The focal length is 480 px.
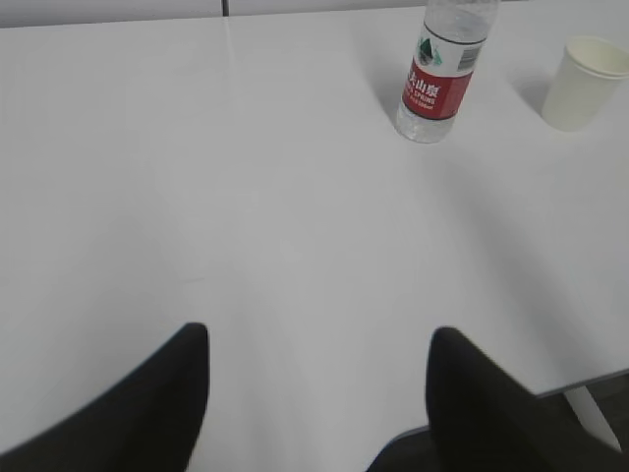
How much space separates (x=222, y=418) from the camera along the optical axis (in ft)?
1.000

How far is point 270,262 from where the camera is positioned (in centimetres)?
38.7

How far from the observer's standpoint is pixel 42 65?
20.73 inches

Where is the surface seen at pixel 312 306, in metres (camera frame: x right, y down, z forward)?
(-0.002, 0.065, 0.365)

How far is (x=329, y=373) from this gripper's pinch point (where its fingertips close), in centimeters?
22.4

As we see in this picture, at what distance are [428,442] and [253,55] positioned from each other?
467mm

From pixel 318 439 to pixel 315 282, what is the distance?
0.115 metres

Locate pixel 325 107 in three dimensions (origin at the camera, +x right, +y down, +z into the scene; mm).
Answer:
(12, -125, 539)

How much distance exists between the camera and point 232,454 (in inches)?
11.51

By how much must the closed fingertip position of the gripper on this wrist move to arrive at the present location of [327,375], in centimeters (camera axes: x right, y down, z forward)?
(0.7, 7.4, 21.0)

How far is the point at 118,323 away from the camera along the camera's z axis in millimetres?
338

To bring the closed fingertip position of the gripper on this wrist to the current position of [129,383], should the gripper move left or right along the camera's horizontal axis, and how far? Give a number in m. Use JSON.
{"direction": "left", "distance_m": 0.036}

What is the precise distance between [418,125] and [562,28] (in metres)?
0.404

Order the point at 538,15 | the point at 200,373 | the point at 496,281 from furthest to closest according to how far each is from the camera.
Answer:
the point at 538,15 → the point at 496,281 → the point at 200,373

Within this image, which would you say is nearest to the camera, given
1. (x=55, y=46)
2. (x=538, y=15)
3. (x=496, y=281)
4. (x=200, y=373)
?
(x=200, y=373)

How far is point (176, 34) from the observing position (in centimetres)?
60.0

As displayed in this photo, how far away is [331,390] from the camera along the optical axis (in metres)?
0.324

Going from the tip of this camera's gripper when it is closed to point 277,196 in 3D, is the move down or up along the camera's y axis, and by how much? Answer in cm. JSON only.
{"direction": "up", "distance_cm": 5.3}

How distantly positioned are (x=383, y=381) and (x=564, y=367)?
0.446 feet

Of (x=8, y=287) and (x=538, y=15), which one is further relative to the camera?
(x=538, y=15)

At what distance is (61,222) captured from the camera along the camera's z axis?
1.277 ft

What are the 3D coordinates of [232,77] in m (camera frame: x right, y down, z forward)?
(-0.094, -0.164, 0.556)

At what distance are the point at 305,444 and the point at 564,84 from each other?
0.454m

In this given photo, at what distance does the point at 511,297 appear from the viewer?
0.389 metres

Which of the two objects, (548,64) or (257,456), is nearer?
(257,456)

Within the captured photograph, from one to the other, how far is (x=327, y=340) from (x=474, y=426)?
261 mm
